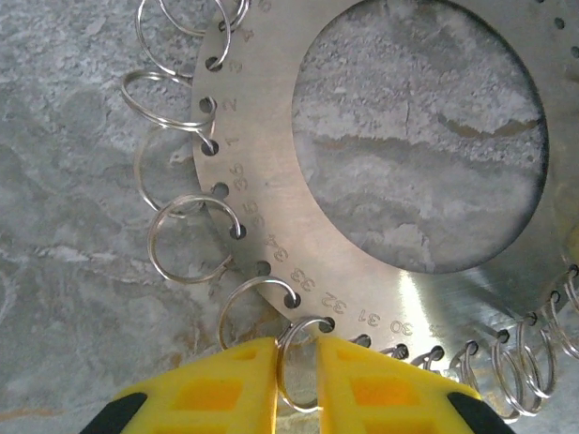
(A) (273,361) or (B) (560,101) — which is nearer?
(A) (273,361)

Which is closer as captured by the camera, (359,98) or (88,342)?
(88,342)

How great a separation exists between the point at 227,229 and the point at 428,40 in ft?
0.283

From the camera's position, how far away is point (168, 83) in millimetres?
97

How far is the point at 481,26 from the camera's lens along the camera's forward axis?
0.121 metres

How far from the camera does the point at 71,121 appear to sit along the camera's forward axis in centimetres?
9.1

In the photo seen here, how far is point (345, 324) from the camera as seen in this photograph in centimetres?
10.0

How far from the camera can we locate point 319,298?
100 millimetres

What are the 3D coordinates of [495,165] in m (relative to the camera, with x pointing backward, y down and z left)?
(-0.117, -0.017, -0.066)

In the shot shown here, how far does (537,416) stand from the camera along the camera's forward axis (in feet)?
0.370

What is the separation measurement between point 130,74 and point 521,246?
0.412ft

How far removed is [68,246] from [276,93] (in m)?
0.067

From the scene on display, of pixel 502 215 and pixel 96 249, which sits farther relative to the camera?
pixel 502 215

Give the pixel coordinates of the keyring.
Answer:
[209, 140]

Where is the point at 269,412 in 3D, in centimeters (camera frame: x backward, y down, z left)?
(-7.7, 4.1, 0.4)

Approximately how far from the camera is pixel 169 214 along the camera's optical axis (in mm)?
95

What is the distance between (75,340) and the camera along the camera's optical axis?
87mm

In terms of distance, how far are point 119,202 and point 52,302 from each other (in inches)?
1.11
